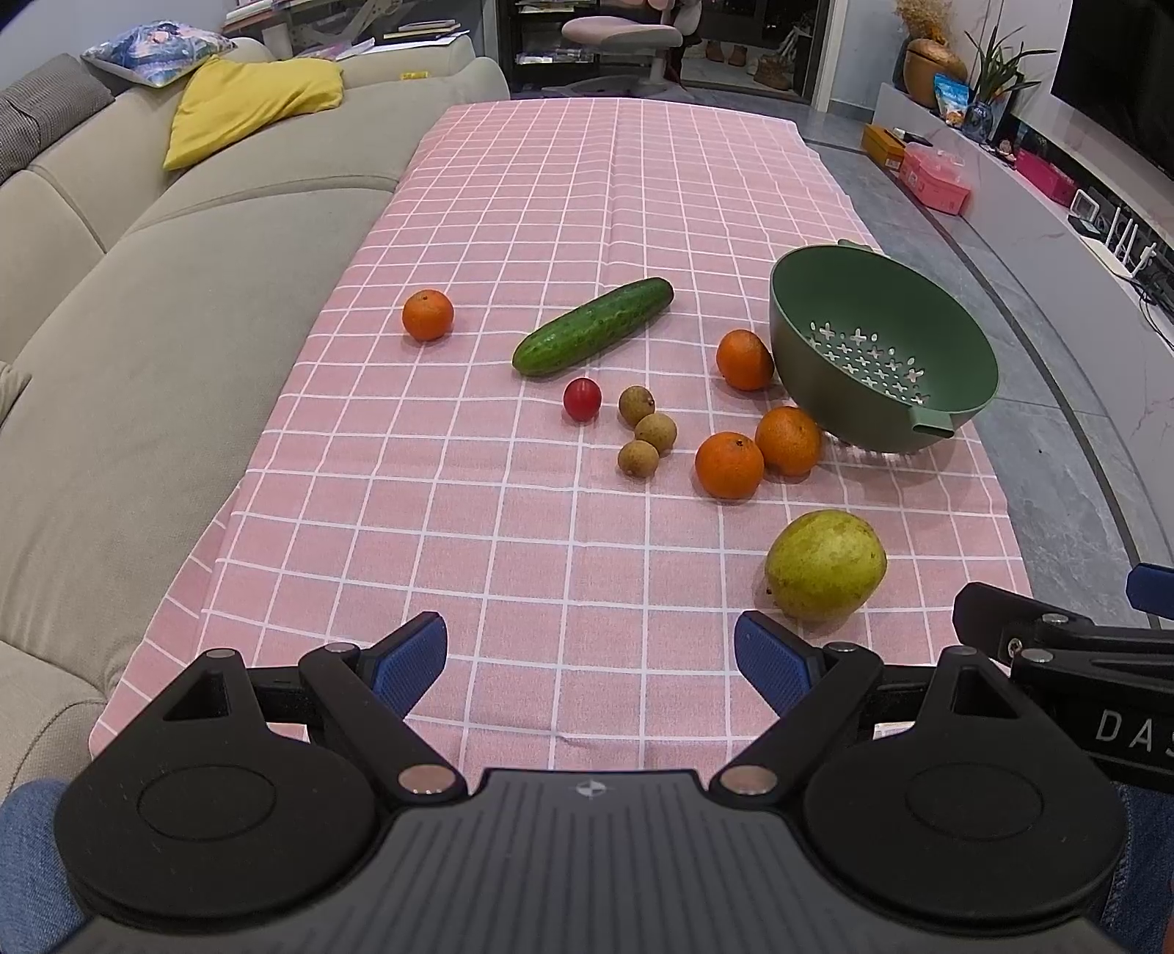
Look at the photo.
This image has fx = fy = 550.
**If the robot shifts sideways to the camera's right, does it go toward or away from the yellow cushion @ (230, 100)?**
away from

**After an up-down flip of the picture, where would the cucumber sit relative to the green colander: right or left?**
left

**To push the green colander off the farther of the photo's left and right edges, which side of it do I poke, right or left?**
right

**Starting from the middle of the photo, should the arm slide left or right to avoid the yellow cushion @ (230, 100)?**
right

